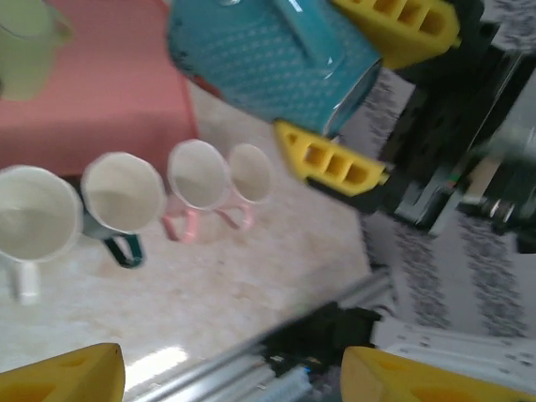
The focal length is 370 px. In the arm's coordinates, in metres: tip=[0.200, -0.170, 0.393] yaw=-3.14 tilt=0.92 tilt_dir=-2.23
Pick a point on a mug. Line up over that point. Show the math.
Mug: at (289, 60)
Spot straight below the gripper: (1, 321)
Error right in the image ≈ 0.055 m
Error up in the image ≈ 0.131 m
Image right, in the arm's axes = (cos(yaw), sin(yaw)) = (cos(-3.14), sin(-3.14)) = (-1.000, -0.002)
Image up, in the arm's axes = (-sin(yaw), cos(yaw)) = (0.002, -1.000)
Move = error right * image right + error up * image up = 0.055 * (-1.000, -0.002) + 0.131 * (0.002, -1.000) = (-0.055, -0.131) m
Target = tip + move = (0.200, -0.170) + (-0.055, -0.131) = (0.145, -0.301) m
Length of the move = sqrt((-0.055)^2 + (-0.131)^2) = 0.142 m
Lined up before moving (within 0.02 m)? 0.142 >= 0.02, so no
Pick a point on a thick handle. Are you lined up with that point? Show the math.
Thick handle: at (304, 16)
Spot straight below the gripper: (1, 321)
Error right in the image ≈ 0.045 m
Error up in the image ≈ 0.137 m
Image right, in the arm's axes = (cos(yaw), sin(yaw)) = (cos(-3.14), sin(-3.14)) = (-1.000, -0.002)
Image up, in the arm's axes = (-sin(yaw), cos(yaw)) = (0.002, -1.000)
Move = error right * image right + error up * image up = 0.045 * (-1.000, -0.002) + 0.137 * (0.002, -1.000) = (-0.045, -0.137) m
Target = tip + move = (0.200, -0.170) + (-0.045, -0.137) = (0.155, -0.307) m
Length of the move = sqrt((-0.045)^2 + (-0.137)^2) = 0.144 m
Lined up (within 0.02 m)? 0.144 >= 0.02, so no
